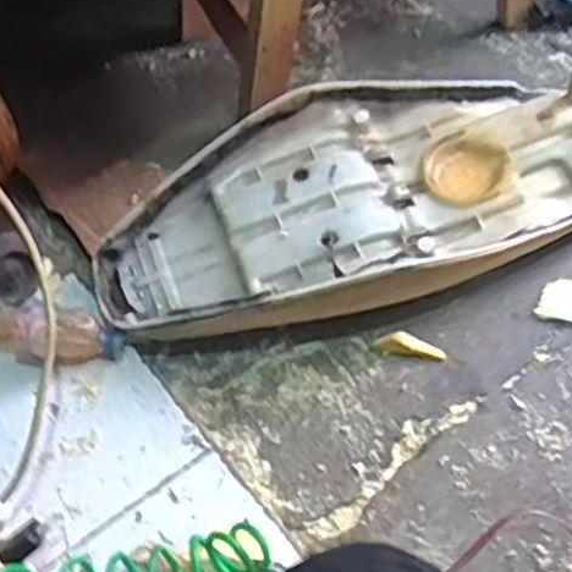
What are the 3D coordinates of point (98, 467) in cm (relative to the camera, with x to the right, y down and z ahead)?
(-20.3, 19.7, 85.0)

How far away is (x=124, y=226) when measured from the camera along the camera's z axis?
96.7cm

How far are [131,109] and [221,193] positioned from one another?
0.263 m

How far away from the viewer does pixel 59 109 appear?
1160 millimetres

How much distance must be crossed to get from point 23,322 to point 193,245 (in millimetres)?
209

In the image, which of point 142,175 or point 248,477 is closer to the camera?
point 248,477

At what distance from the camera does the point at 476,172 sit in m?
0.988

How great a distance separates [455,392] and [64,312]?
1.471 ft

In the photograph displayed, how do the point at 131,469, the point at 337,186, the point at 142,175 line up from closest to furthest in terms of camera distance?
the point at 131,469 → the point at 337,186 → the point at 142,175

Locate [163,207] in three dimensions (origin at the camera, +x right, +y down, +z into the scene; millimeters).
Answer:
(-145, -90, 970)

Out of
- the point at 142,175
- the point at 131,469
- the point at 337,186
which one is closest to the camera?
the point at 131,469

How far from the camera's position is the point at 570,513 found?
0.801 metres

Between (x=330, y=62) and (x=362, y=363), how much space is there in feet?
1.492

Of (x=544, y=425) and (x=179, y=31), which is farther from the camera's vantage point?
(x=179, y=31)

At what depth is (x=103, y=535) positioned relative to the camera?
32.06 inches

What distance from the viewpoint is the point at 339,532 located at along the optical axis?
81.9 centimetres

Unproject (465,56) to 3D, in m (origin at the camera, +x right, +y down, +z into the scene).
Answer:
(0.247, -0.311, 1.152)

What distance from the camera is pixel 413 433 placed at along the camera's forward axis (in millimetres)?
864

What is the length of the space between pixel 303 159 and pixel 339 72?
226 mm

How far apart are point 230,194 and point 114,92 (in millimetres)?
304

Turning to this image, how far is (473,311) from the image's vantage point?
927mm

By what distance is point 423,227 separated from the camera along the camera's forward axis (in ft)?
3.060
